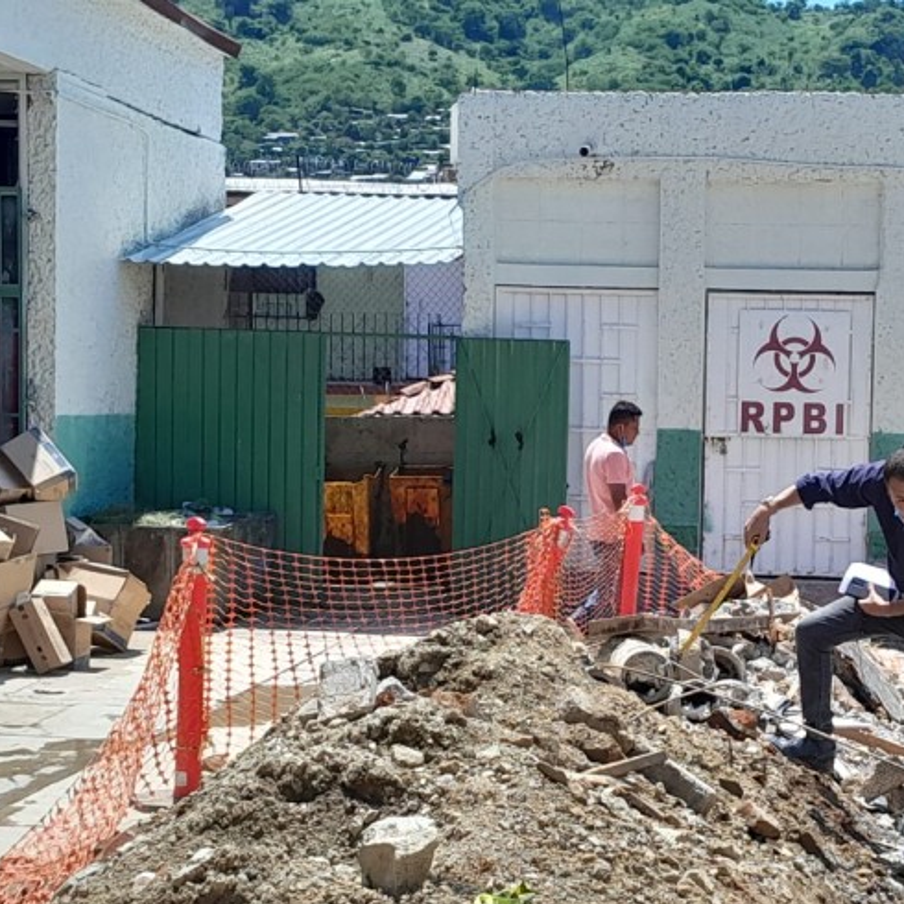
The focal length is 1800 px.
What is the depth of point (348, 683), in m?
7.84
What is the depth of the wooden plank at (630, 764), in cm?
682.8
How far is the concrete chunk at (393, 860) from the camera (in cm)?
495.7
